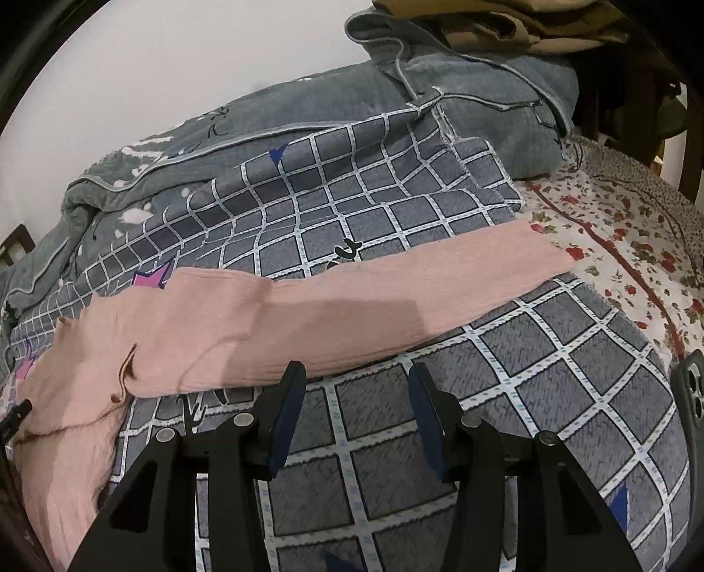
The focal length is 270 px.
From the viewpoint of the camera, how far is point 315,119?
281 mm

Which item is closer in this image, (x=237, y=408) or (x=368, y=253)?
(x=237, y=408)

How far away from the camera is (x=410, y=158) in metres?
0.291

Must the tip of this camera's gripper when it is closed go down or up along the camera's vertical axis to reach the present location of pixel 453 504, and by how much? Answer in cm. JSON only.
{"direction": "down", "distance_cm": 4.3}

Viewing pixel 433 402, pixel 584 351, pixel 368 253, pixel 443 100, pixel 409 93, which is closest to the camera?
pixel 433 402

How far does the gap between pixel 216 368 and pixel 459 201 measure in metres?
0.247

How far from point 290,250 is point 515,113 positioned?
0.319m

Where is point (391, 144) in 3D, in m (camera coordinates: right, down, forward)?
(0.041, -0.189, 0.290)

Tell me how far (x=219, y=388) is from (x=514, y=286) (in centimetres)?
20.1

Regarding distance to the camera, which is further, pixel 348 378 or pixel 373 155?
pixel 373 155

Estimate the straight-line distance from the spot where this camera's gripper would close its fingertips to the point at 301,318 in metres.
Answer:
0.060

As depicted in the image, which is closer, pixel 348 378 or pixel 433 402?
pixel 433 402

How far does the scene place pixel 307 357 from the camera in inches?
5.79

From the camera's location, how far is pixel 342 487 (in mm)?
93

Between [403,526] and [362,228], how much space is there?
0.220m

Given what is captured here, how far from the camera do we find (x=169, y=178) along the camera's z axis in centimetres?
29.5

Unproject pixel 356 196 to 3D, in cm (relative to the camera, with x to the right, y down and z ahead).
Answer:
(-0.1, -12.3, 30.6)

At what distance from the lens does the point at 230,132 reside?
296 mm

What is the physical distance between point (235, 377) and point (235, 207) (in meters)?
0.238

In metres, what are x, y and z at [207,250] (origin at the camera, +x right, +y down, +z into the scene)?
(-0.176, -0.058, 0.280)

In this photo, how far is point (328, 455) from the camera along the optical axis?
106 millimetres

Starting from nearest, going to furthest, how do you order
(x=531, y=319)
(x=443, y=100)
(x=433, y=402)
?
(x=433, y=402) → (x=531, y=319) → (x=443, y=100)

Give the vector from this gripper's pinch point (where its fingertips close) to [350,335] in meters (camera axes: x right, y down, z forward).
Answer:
(-0.005, -0.016, 0.027)

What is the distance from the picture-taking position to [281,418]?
0.255ft

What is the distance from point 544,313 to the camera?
0.462 feet

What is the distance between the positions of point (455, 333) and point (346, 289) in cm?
7.9

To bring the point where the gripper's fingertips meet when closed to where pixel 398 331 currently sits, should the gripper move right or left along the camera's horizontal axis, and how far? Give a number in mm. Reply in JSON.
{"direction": "right", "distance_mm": 23}
